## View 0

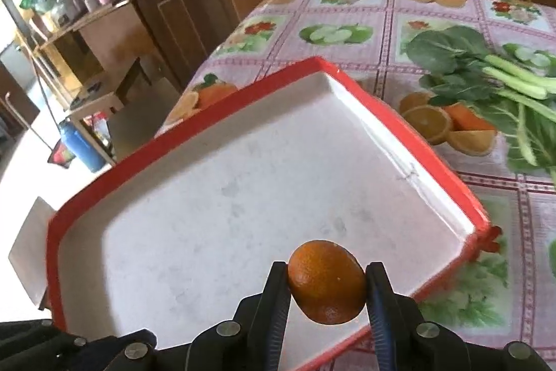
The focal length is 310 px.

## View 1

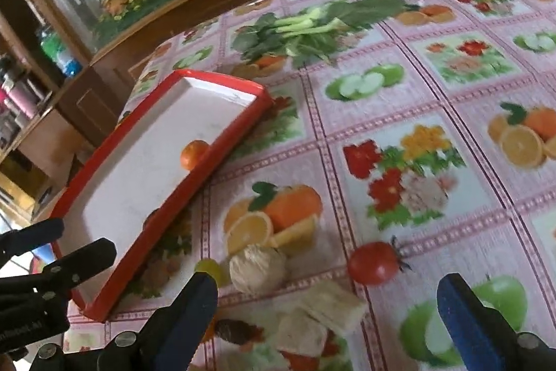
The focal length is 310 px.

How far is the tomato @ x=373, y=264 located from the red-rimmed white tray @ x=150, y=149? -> I get 31 centimeters.
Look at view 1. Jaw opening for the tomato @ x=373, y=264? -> It measures about 3 centimeters.
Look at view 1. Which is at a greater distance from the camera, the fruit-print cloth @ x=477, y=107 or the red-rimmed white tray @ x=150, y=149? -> Farther: the red-rimmed white tray
